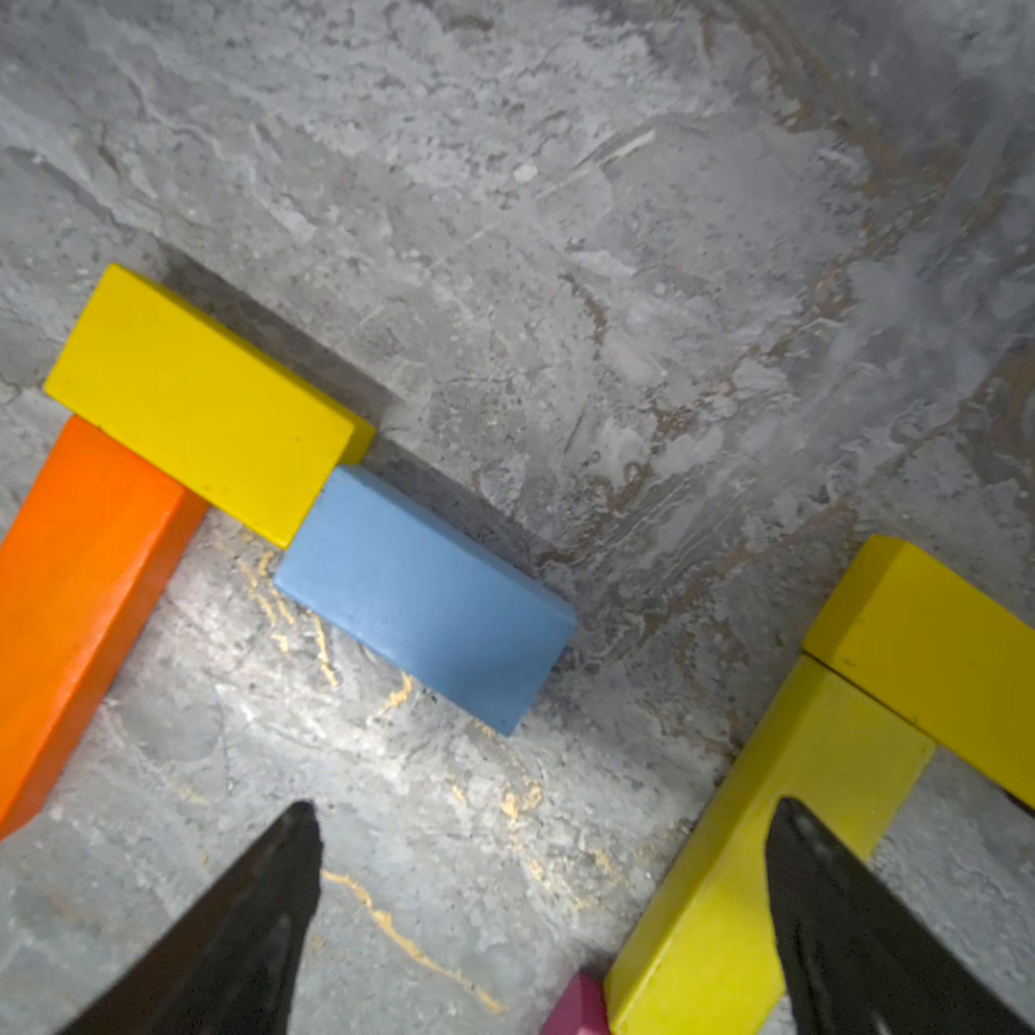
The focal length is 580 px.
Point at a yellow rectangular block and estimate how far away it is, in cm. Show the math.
Pixel: (910, 630)
Edge pixels: (927, 732), (1010, 612)
Span in the image = √((1010 − 927)² + (732 − 612)²) = 146 px
Actual span ≈ 3.0 cm
Depth = focal length × actual span / span in the image = 580 × 3.0 / 146 = 11.9 cm
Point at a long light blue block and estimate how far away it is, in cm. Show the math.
Pixel: (380, 566)
Edge pixels: (305, 518), (547, 676)
Span in the image = √((547 − 305)² + (676 − 518)²) = 289 px
Actual span ≈ 6.0 cm
Depth = focal length × actual span / span in the image = 580 × 6.0 / 289 = 12.0 cm
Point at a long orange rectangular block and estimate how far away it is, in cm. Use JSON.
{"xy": [104, 526], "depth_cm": 12.5}
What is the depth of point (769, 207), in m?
0.135
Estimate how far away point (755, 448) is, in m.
0.137
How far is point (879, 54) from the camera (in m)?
0.134
